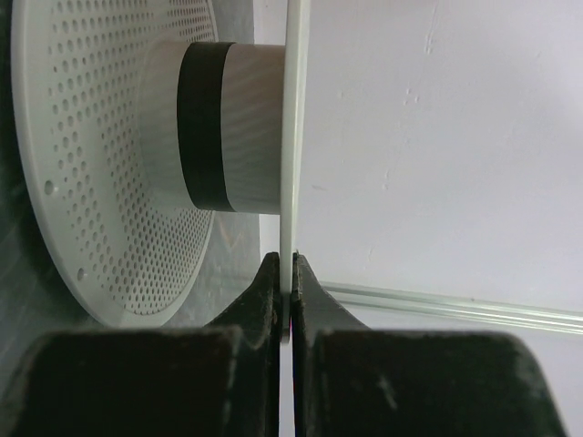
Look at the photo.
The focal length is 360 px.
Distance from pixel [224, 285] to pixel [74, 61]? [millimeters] Best guess: 275 millimeters.
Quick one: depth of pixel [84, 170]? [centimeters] Estimated at 11.2 centimeters.
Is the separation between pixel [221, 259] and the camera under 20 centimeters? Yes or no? No.
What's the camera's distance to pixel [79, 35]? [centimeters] 10.3 centimeters or so.
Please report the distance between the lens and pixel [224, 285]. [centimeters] 35.5 centimeters.
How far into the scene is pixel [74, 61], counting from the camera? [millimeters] Estimated at 104 millimeters.
